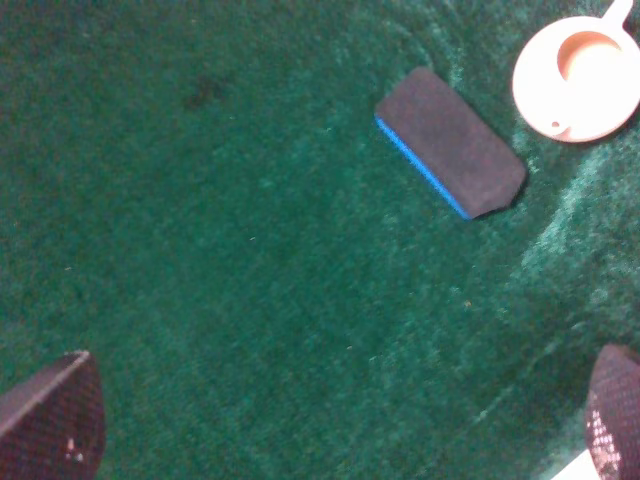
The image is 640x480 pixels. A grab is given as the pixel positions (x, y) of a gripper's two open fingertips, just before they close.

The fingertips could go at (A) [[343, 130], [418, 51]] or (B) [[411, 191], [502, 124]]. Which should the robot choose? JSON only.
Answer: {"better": "B", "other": "slips"}

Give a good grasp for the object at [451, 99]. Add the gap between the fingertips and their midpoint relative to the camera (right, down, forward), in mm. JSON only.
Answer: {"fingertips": [[409, 181], [486, 117]], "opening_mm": 77, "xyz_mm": [98, -67, 465]}

